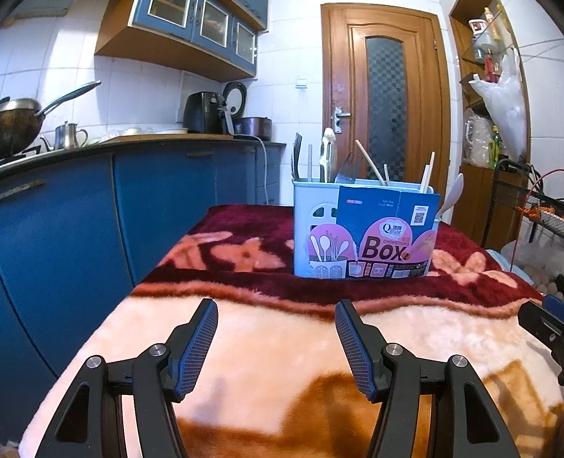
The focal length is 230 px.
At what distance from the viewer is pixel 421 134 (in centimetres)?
122.1

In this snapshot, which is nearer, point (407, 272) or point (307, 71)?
point (407, 272)

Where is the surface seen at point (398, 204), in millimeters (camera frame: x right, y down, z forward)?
(120, -26, 220)

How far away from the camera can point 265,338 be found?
0.171 meters

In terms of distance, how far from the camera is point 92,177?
16.87 inches

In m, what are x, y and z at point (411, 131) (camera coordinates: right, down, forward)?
(0.826, -0.629, 1.242)

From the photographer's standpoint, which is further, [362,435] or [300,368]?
[300,368]

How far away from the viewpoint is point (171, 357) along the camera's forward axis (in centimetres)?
6.8

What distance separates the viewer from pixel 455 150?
1157 millimetres

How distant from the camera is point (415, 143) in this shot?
1256 mm

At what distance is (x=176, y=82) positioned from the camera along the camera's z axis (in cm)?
113.7

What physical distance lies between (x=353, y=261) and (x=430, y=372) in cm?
19.1

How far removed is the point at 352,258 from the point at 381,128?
137.2cm

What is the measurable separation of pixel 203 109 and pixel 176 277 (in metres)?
1.085

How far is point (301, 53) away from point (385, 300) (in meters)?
1.706

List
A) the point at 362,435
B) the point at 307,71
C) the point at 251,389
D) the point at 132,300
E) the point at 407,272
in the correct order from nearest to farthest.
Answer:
the point at 362,435 → the point at 251,389 → the point at 132,300 → the point at 407,272 → the point at 307,71

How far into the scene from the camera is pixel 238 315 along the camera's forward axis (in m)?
0.196
